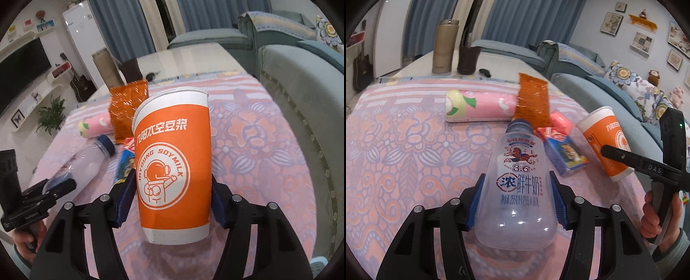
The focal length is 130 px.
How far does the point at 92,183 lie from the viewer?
19.3 cm

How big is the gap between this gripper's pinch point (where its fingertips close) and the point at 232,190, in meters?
0.07

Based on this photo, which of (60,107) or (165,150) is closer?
(165,150)

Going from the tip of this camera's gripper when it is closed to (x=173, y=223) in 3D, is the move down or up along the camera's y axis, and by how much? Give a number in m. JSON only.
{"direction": "down", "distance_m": 0.018}

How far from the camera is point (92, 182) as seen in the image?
0.19 metres

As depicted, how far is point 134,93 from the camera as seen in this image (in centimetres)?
21.7

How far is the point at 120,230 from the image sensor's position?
0.13 metres

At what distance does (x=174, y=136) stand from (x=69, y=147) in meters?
0.36

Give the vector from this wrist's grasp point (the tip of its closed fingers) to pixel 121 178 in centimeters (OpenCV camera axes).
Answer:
(-6.7, 1.4, 3.4)

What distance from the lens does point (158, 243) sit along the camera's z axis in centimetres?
7.3

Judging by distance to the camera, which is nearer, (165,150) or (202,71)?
(165,150)

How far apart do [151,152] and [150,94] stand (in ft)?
0.94

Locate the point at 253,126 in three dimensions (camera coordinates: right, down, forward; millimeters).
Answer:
(126, -21, 177)

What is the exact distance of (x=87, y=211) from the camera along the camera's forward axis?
0.06 metres

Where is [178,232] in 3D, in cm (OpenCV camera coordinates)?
(0.5, 6.2, 7.3)

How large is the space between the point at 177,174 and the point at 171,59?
657 mm

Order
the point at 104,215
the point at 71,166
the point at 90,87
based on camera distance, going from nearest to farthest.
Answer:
the point at 104,215, the point at 71,166, the point at 90,87

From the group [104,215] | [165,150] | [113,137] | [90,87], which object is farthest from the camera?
[90,87]

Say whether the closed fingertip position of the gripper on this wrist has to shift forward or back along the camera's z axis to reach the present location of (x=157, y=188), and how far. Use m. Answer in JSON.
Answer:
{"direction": "back", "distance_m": 0.046}

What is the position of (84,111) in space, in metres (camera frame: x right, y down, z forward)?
(-0.348, -0.115, 0.439)

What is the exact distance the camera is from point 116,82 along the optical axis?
45.2 cm

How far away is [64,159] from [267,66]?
1.10 metres

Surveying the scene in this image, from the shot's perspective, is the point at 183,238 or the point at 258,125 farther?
the point at 258,125

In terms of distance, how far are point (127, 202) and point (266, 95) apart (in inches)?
11.66

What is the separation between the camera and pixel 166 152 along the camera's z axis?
0.09 m

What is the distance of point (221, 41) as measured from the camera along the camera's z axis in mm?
786

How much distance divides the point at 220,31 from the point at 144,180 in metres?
1.66
